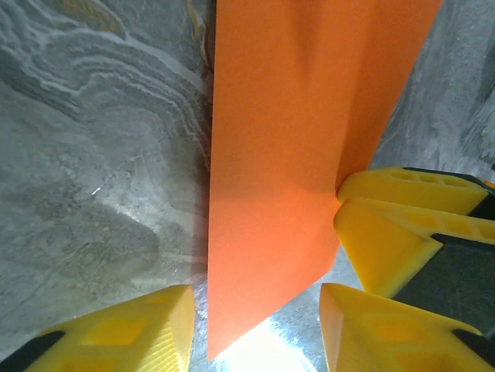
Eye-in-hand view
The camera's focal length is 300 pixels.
**Question:** Is the closest approach of the TCP's axis to the orange sheet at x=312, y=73 within 30 mm? Return a boolean.
**Answer:** False

**Question:** Quick check: fingertips to the orange sheet, along the approach axis, how far?
**Answer:** 36 mm.

